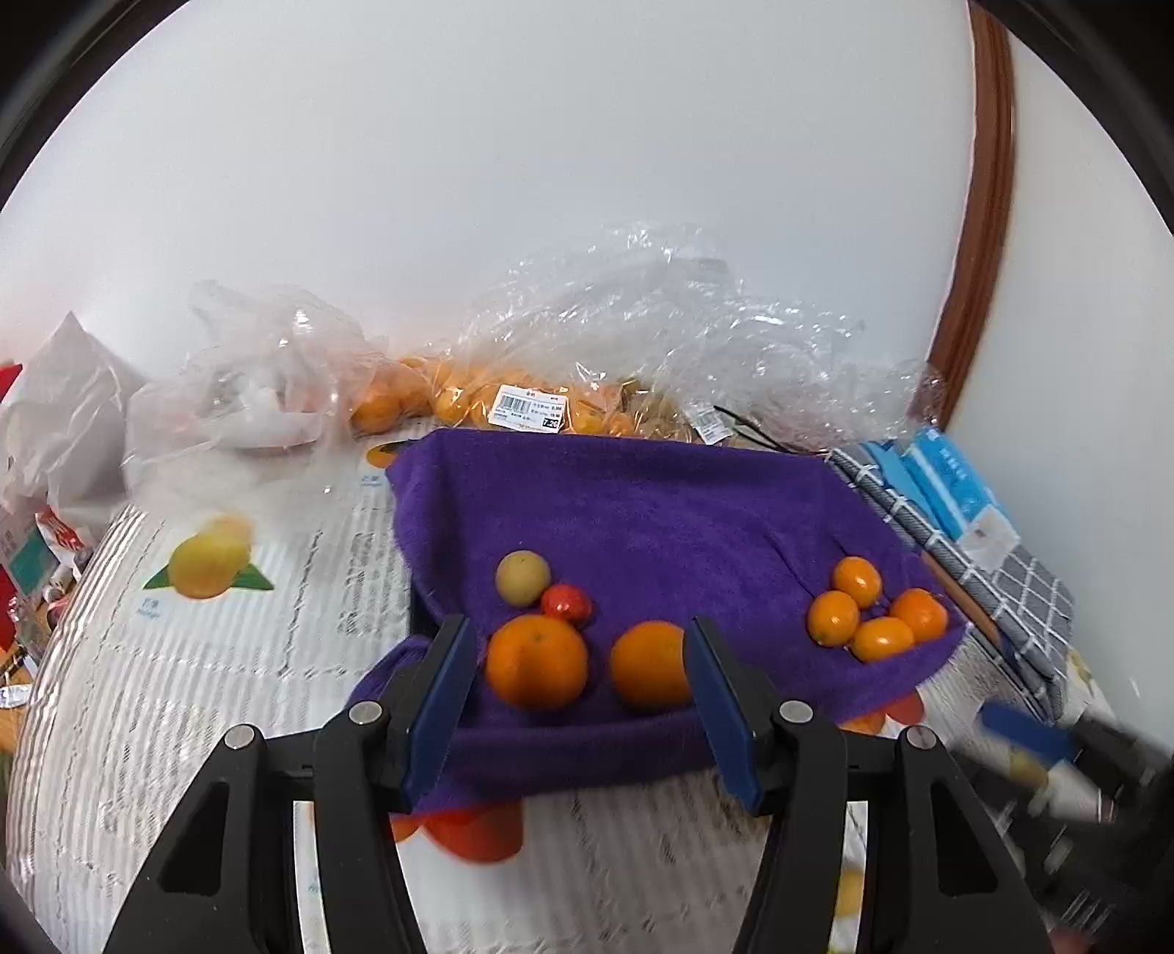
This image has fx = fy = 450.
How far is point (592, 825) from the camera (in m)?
0.142
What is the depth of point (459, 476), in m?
0.270
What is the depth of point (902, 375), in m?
0.539
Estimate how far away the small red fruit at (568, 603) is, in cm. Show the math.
Real span ≈ 2.5 cm
Edges: (542, 594), (593, 612)
Span in the image = √((593 − 542)² + (612 − 594)²) = 54 px
Depth = focal length × real span ÷ span in the image = 450 × 2.5 ÷ 54 = 20.8 cm
